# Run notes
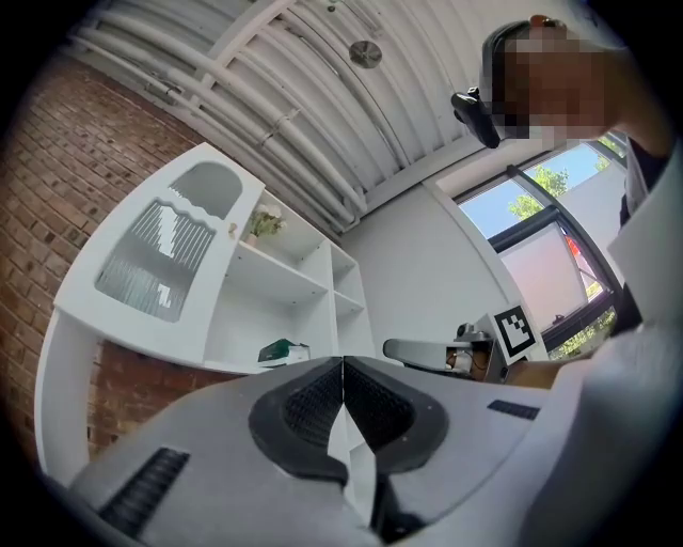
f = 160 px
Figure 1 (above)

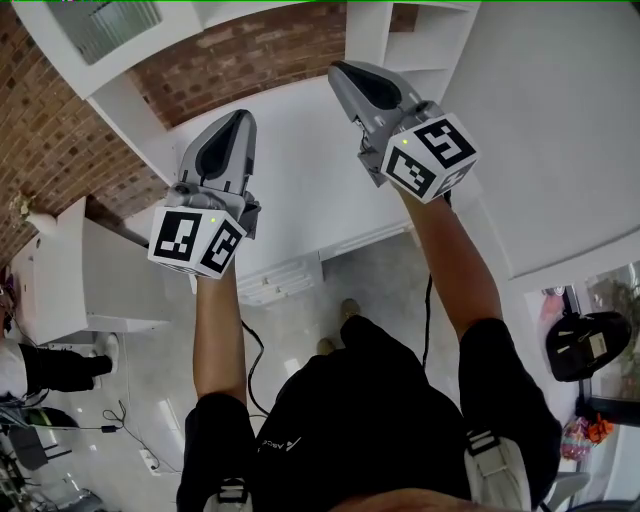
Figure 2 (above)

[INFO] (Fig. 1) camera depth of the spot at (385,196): 156.6 cm.
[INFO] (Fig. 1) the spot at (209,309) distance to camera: 26.8 cm.
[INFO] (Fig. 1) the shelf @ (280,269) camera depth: 53.0 cm.
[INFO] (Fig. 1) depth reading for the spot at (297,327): 70.4 cm.
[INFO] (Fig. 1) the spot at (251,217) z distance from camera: 60.2 cm.
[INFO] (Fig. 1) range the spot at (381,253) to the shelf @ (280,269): 105.3 cm.
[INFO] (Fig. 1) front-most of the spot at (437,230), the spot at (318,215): The spot at (437,230).
